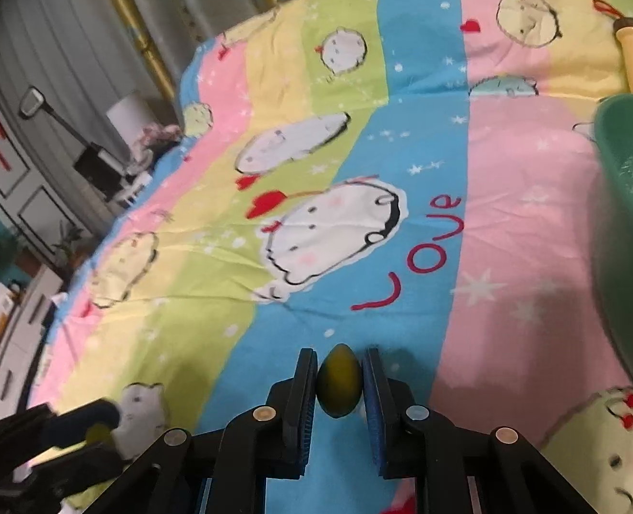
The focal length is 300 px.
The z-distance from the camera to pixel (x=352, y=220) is 212 mm.
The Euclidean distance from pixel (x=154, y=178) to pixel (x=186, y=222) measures 266 mm.
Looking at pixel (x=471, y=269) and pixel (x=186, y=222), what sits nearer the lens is pixel (x=471, y=269).
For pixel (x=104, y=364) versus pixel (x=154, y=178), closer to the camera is pixel (x=104, y=364).
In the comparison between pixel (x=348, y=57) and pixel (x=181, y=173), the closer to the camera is pixel (x=348, y=57).
